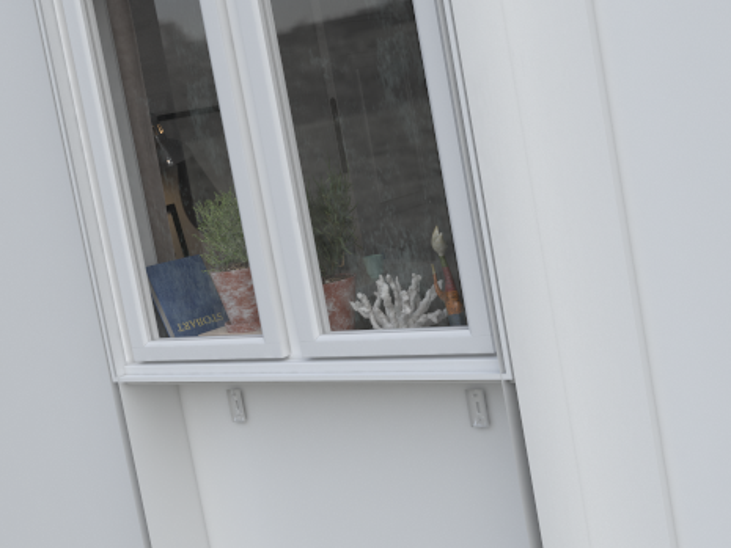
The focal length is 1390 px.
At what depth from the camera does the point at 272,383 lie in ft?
9.35

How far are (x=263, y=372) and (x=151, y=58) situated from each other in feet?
2.31

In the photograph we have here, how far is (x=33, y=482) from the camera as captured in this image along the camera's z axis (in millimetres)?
3728

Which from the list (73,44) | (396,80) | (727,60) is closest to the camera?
(727,60)

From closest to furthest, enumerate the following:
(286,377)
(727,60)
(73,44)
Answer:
1. (727,60)
2. (286,377)
3. (73,44)

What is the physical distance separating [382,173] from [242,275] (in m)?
0.45

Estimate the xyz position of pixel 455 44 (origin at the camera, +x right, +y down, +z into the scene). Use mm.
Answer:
(149, -386, 2374)

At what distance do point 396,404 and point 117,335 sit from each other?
701 millimetres

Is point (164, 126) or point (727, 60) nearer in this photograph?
point (727, 60)

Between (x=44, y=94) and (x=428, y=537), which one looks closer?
(x=428, y=537)

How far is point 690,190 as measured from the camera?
2350mm

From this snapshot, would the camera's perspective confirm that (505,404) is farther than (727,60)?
Yes

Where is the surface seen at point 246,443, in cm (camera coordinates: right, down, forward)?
(-27, 39, 316)

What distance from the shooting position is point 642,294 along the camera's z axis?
2.45 meters

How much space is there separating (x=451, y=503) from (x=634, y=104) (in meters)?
0.90

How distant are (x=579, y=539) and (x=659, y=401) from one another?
30 centimetres

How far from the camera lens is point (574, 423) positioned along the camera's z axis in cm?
256

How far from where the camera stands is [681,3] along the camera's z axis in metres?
2.29

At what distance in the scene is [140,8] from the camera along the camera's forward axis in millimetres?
2917

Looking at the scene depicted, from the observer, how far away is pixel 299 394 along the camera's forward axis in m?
3.02

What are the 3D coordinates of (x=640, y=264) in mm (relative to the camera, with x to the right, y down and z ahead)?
(470, -16, 2435)

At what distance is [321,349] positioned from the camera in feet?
9.06

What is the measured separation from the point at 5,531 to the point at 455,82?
2.15m
